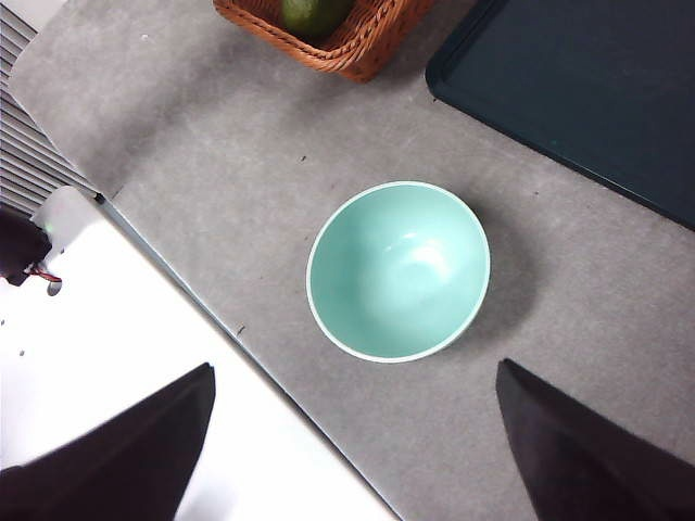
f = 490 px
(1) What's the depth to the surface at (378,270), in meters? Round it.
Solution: roughly 0.36 m
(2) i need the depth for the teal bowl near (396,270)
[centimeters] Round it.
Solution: roughly 36 cm
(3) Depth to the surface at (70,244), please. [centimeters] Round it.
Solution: roughly 50 cm
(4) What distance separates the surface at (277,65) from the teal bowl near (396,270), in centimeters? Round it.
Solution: roughly 25 cm
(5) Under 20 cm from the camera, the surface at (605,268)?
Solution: no
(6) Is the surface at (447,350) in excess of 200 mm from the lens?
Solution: yes
